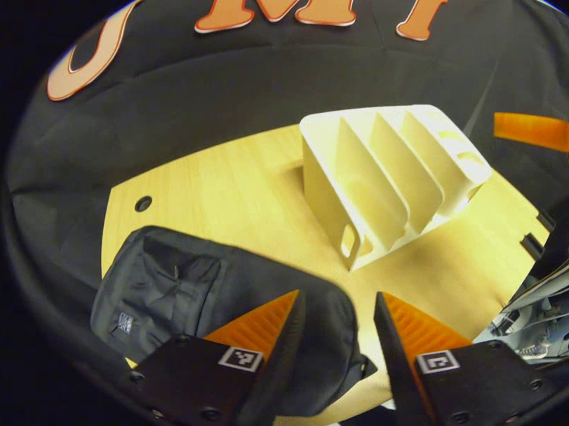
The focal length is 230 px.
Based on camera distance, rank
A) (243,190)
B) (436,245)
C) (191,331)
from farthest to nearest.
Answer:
(243,190), (436,245), (191,331)

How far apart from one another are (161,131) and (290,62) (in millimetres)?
391

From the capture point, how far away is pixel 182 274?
34.0 centimetres

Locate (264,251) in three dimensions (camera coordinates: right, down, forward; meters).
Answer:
(-0.038, 0.081, 0.412)

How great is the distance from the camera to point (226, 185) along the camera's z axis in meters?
0.536

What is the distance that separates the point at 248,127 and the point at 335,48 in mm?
355

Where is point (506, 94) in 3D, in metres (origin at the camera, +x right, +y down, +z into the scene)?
(1.027, -0.690, 0.525)

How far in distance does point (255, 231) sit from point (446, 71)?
0.866 meters

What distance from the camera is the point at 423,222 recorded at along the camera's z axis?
37.6 cm

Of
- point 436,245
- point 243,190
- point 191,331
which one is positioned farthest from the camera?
point 243,190

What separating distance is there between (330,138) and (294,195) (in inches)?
6.37

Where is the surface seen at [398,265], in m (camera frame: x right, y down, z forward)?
(0.206, 0.112, 0.366)

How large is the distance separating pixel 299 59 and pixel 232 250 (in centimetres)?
52.3

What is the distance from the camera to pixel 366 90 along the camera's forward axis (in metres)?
0.578

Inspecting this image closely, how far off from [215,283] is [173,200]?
29.9 centimetres

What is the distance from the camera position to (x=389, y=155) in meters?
0.398

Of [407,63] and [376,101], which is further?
[376,101]

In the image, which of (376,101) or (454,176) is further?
(376,101)

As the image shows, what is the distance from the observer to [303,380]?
0.222 m

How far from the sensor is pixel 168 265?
0.347m

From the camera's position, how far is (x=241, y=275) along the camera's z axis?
35.1cm

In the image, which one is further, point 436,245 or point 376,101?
point 376,101

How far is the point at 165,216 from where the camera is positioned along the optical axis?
0.495 metres
